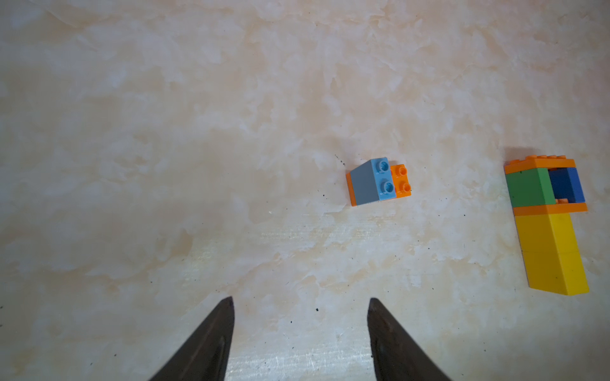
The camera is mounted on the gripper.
The TCP must translate sideways to align with the green brick located at (530, 188), by 26.3 cm right.
The TCP must translate sideways to align with the blue brick located at (371, 176), by 5.8 cm right.
The TCP must translate sideways to align with the orange plate located at (534, 162), by 26.4 cm right.
To point right at the blue brick located at (371, 176), the image-frame shift for the gripper is up.
From the look of it, the green brick located at (530, 188) is 24.3 cm from the camera.
The end-effector-frame vertical offset from the gripper line to the orange plate located at (534, 162) comes out to 0.3 cm up.
